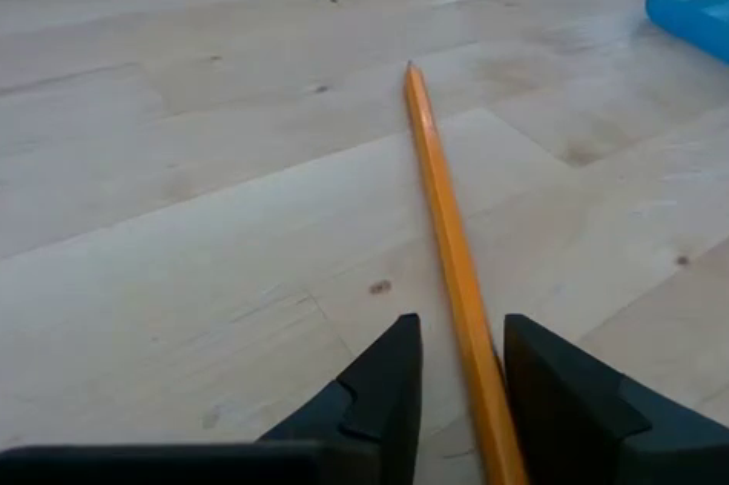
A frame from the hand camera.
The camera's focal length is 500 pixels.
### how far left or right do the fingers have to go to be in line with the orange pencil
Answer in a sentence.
Centering the tool tip on the orange pencil calls for a sideways translation of 0.7 cm right.

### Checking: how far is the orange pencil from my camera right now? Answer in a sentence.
The picture puts the orange pencil at a depth of 8.6 cm.

